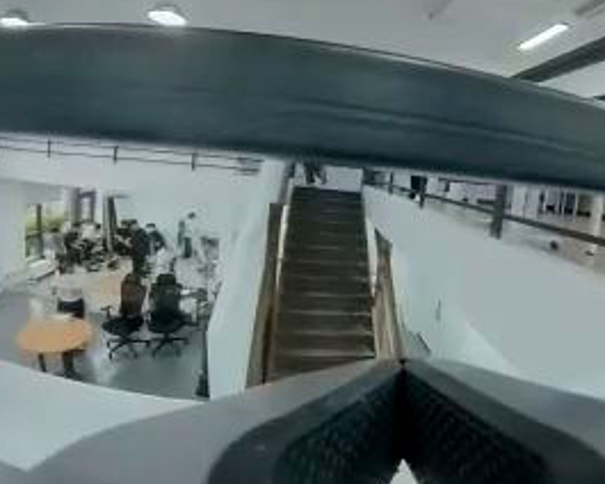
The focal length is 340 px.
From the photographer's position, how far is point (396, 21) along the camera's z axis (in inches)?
208.88

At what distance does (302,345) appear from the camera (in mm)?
4100

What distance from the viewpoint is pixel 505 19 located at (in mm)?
4503

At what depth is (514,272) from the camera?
1364mm

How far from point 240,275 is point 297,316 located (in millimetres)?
1794

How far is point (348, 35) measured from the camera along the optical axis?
550.3cm

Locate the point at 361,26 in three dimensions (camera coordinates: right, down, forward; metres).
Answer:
(0.904, -3.872, 5.410)

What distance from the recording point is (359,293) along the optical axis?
4.591 m

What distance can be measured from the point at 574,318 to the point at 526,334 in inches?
11.58

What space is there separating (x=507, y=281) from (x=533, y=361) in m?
0.398

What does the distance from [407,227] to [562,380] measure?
7.471 feet

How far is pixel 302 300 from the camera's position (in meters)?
4.534

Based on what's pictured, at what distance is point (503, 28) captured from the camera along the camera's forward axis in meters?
4.843

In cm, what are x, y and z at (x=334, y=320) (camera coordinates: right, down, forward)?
(37.6, 98.7, 432.9)

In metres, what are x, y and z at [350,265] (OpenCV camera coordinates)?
(0.667, 0.349, 4.911)

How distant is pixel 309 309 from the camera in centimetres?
444.1

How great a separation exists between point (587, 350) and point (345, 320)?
353.1cm
